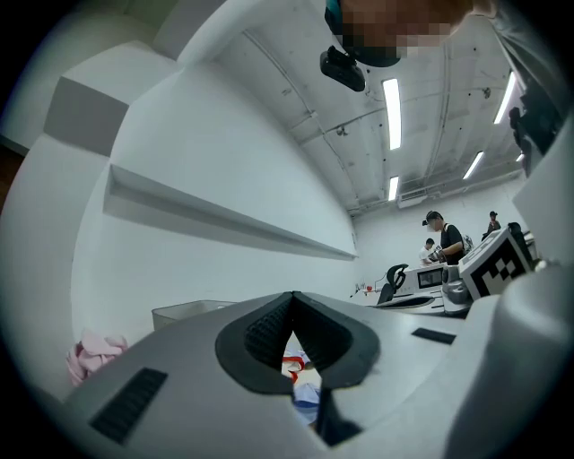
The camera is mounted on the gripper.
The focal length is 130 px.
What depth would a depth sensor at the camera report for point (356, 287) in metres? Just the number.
2.73

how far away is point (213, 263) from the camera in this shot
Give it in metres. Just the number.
0.67

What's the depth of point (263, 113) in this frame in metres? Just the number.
1.24

